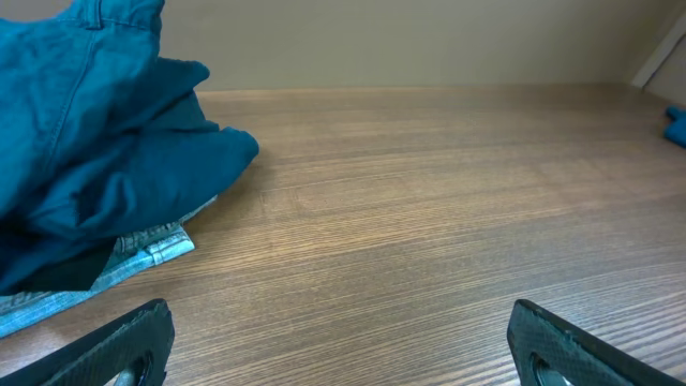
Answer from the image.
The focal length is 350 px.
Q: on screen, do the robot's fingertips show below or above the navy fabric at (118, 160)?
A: below
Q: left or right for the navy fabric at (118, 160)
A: left
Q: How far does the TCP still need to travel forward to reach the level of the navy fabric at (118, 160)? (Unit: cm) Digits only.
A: 16.5
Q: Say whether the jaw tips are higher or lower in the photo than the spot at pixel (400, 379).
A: higher
